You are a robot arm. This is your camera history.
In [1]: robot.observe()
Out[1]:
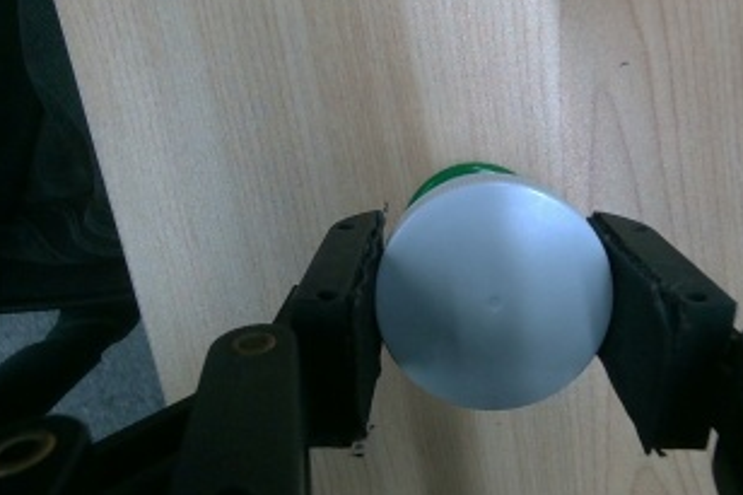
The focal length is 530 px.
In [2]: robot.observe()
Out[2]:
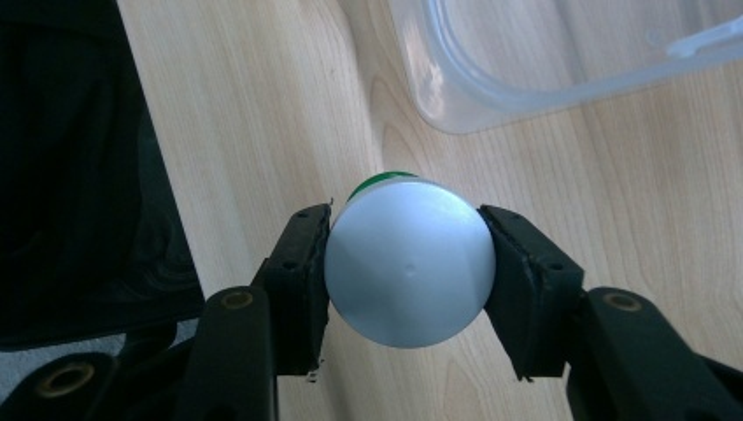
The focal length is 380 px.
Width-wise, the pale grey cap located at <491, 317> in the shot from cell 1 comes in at 0.04 meters.
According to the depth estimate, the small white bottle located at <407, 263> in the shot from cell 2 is 0.09 meters from the camera.
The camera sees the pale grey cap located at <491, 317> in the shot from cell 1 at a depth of 0.08 meters.
